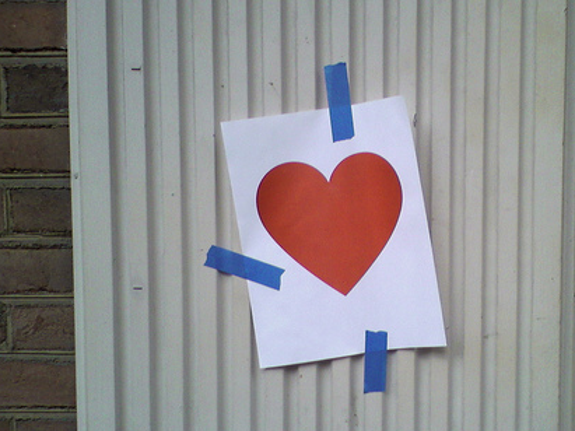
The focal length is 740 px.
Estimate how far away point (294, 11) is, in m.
0.76
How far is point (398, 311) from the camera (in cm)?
77.3
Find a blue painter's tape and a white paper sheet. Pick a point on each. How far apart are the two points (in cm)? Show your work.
Blue painter's tape: pixel (244, 266), depth ~ 76.7 cm
White paper sheet: pixel (305, 293), depth ~ 77.0 cm
Offset in the image plane ~ 6.9 cm
Depth offset = 77.0 - 76.7 = 0.3 cm
Total distance = sqrt(offset in the image plane**2 + depth offset**2) = sqrt(6.9**2 + 0.3**2) = 6.9 cm
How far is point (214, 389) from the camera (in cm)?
77.7
